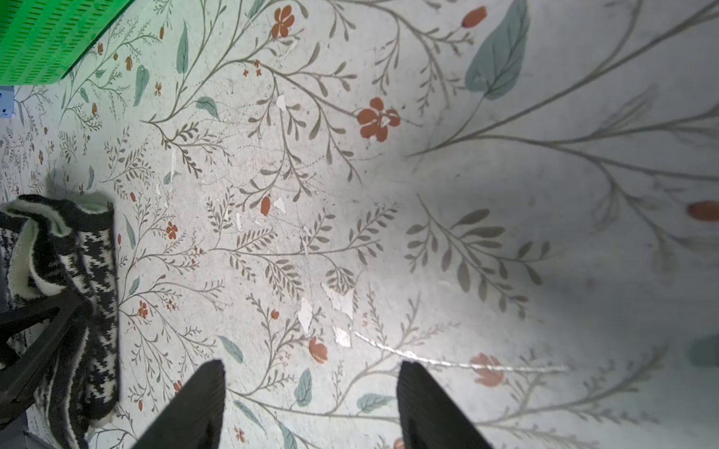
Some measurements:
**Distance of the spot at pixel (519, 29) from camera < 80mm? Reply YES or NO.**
NO

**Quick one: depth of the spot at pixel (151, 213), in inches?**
Its depth is about 9.5in.

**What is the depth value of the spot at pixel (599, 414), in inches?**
Around 4.8in.

